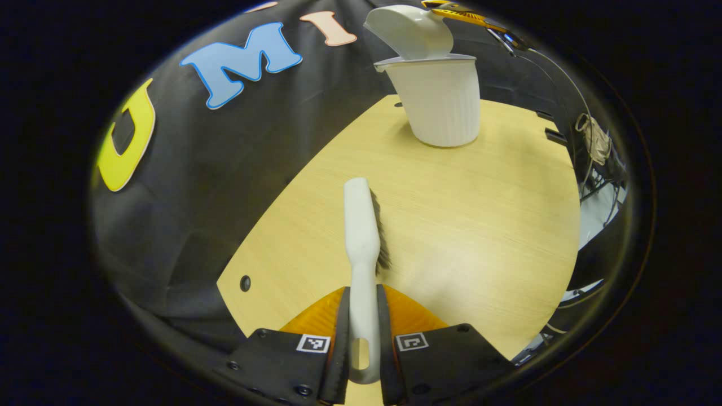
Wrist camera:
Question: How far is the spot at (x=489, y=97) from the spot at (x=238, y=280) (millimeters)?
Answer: 1145 millimeters or so.

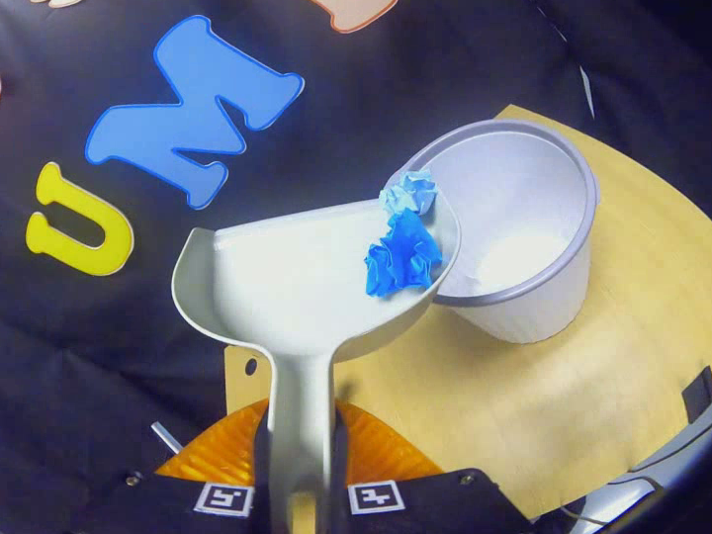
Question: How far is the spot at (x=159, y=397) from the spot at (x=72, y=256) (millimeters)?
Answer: 519 millimeters or so.

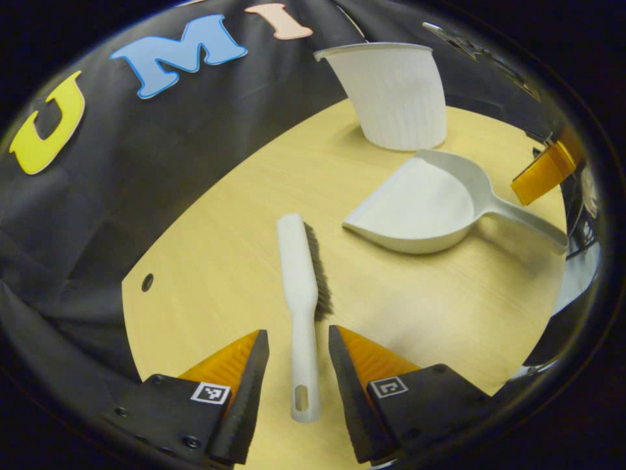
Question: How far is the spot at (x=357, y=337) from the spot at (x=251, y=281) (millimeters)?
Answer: 197 millimeters or so.

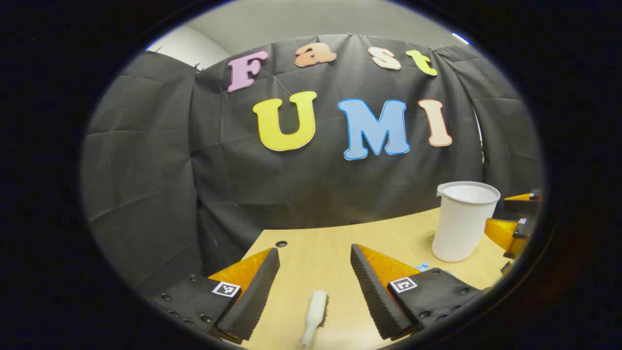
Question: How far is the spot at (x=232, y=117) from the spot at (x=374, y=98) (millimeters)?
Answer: 668 millimeters or so.

